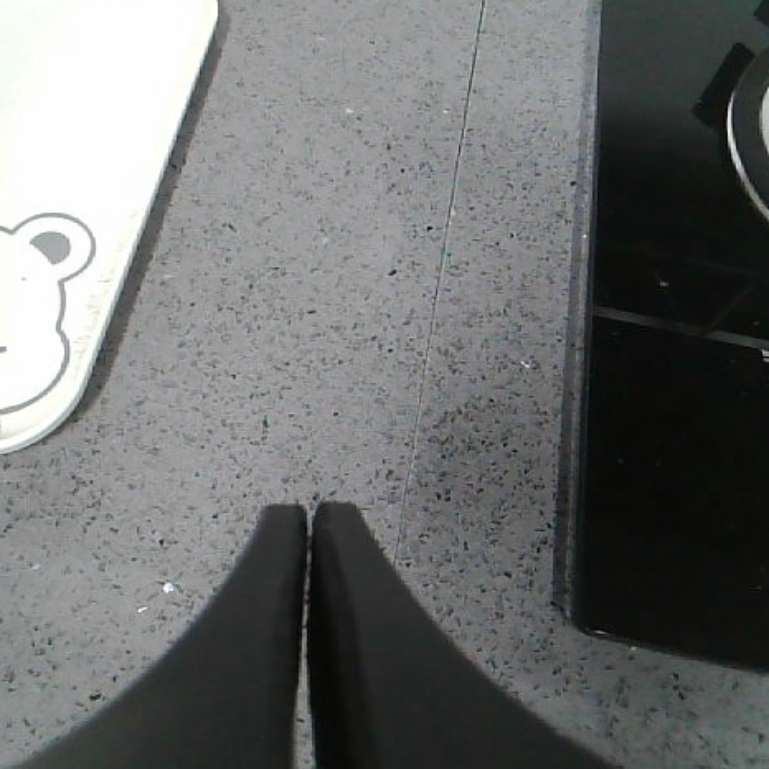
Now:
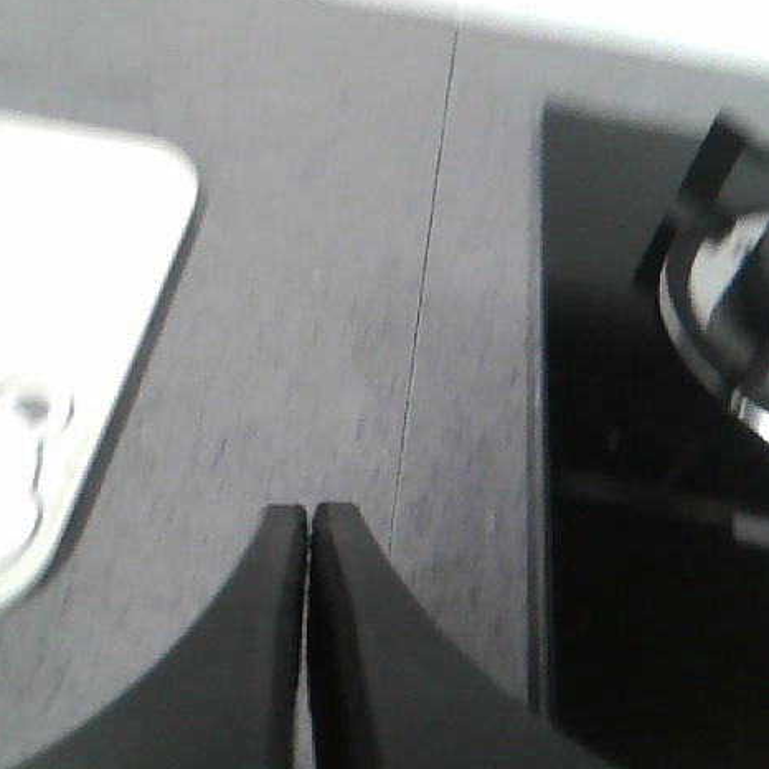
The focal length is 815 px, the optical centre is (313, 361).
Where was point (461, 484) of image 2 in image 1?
[499, 326]
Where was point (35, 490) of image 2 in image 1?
[60, 329]
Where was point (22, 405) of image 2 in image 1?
[42, 244]
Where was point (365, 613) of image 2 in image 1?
on the gripper
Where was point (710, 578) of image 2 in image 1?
[757, 420]
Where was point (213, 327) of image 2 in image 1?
[239, 162]
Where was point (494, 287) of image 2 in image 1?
[541, 119]
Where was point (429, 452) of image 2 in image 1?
[467, 294]
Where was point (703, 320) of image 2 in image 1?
[768, 154]
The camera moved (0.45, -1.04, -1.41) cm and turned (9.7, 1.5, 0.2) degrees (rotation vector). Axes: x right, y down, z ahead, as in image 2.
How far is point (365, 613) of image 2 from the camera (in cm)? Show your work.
In image 1: it moves with the camera, so can't triangulate
Depth by eye ~ 8.5 cm
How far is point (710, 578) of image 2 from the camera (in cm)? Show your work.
In image 1: (757, 420)
Lens distortion: small
Without the rotation = (757, 420) rotated by (-9.7, -1.5, -0.2) degrees = (742, 558)
Shift in x = 742 - 710 = 32 px
Pixels from centre = 742 - 313 = 429 px
Depth = (focal length * move right - pixels from centre * move ahead) / shift = (815 * 0.45 - 429 * (-1.41)) / 32 = (366.75 - (-604.89)) / 32 = 971.64 / 32 = 30.4 cm
